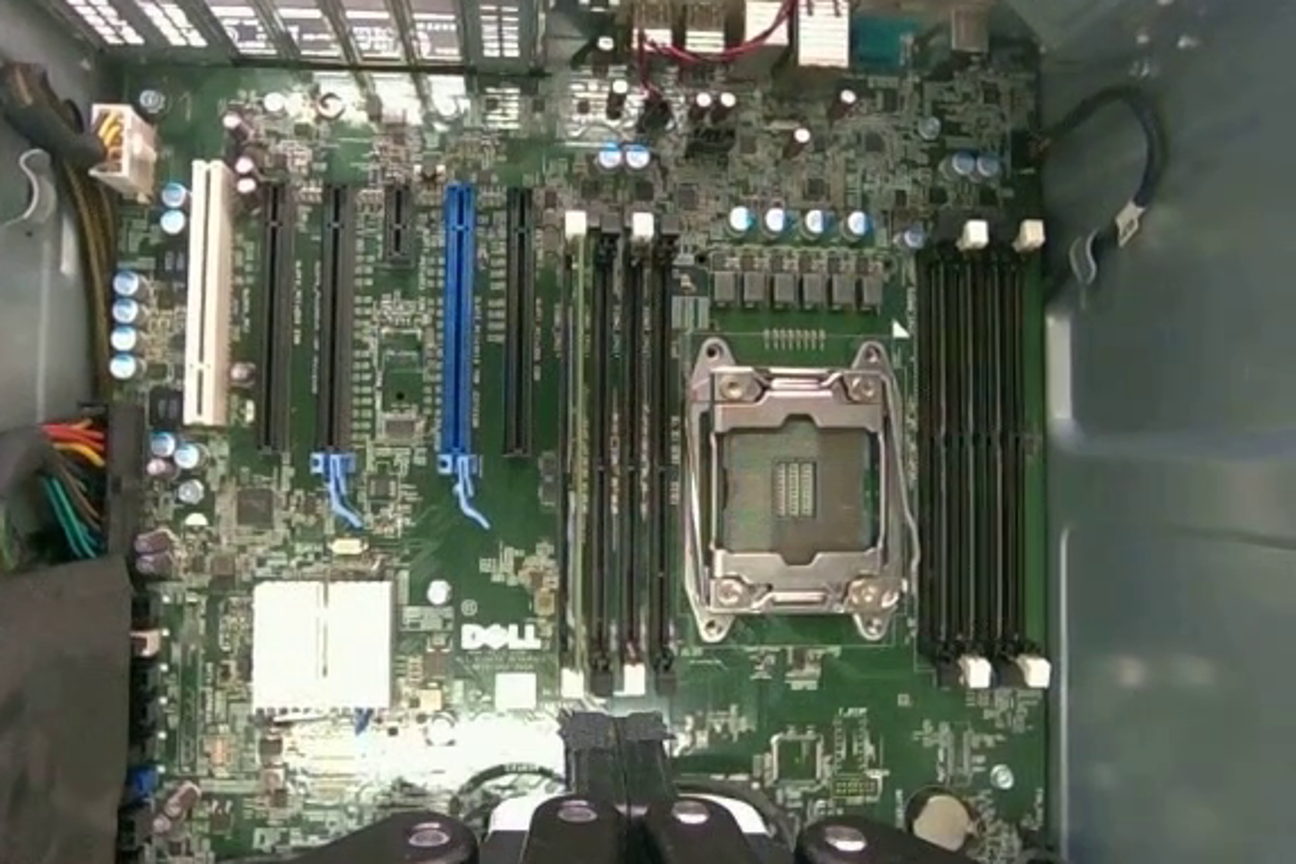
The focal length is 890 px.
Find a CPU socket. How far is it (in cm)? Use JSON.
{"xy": [795, 503], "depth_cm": 30.6}
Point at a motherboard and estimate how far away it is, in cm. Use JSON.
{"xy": [589, 387], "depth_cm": 30.5}
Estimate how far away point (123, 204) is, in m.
0.299
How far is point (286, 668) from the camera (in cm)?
28.7
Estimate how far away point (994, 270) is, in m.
0.312
